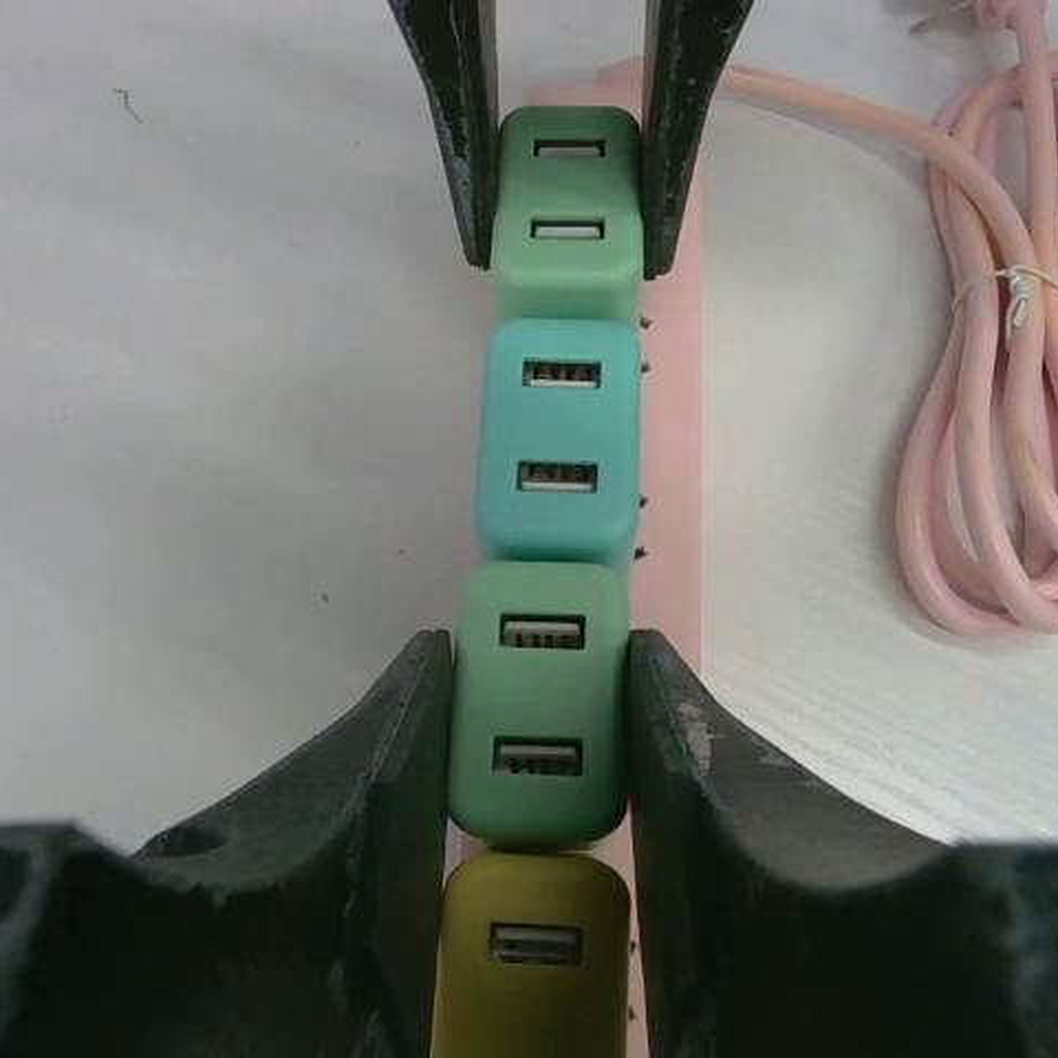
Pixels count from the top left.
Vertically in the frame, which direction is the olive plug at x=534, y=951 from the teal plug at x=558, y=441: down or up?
down
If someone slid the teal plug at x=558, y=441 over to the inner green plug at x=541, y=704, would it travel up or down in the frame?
down
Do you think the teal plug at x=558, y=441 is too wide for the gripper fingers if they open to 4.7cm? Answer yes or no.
No
